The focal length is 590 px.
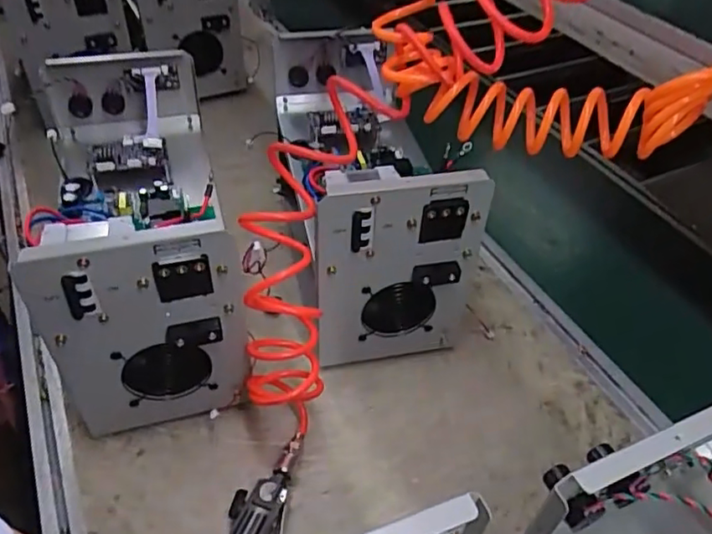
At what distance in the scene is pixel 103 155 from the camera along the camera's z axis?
707 mm

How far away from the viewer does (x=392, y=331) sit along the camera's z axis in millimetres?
704

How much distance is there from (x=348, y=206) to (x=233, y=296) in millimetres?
140

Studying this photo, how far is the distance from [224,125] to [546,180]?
60.5 cm

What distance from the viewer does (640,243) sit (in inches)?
37.08

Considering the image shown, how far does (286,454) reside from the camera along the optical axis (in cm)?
62.3

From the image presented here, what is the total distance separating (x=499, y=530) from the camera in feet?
1.999

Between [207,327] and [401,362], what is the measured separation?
278 mm

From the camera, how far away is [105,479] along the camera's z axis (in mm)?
622

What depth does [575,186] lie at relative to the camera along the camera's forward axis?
39.38 inches

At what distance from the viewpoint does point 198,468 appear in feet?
2.017

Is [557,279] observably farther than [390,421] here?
Yes

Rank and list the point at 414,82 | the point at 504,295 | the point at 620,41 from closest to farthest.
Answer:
1. the point at 414,82
2. the point at 620,41
3. the point at 504,295

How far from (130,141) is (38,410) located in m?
0.347

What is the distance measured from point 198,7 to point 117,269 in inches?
30.34

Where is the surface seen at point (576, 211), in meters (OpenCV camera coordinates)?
(0.373, -0.094, 0.991)

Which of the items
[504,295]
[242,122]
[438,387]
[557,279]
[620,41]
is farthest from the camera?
[242,122]

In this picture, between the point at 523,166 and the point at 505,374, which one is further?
the point at 523,166

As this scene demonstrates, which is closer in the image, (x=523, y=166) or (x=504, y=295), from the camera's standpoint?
(x=504, y=295)

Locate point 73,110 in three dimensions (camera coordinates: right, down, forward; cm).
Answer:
(-36.4, -20.1, 75.6)

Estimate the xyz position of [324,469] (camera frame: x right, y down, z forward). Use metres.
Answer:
(-0.035, 0.225, 0.652)

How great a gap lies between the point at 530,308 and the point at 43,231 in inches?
24.61

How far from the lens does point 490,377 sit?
73.7 centimetres
